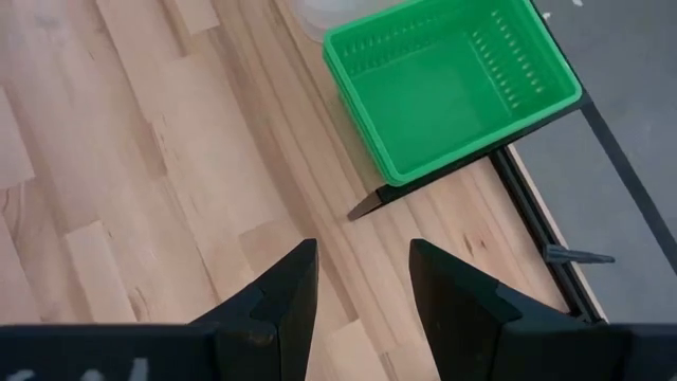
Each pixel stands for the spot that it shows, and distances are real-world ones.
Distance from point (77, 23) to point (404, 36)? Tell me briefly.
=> From point (404, 36) to point (77, 23) it is 43.8cm.
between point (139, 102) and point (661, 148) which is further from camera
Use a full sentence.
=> Looking at point (139, 102) and point (661, 148), the one further back is point (661, 148).
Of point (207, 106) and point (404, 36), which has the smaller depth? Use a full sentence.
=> Between point (207, 106) and point (404, 36), the one closer to the camera is point (404, 36).
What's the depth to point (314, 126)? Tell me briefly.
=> Measured from the camera, point (314, 126) is 45.1cm away.
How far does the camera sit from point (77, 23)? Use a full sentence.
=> Relative to the camera, point (77, 23) sits at a depth of 44.2cm.
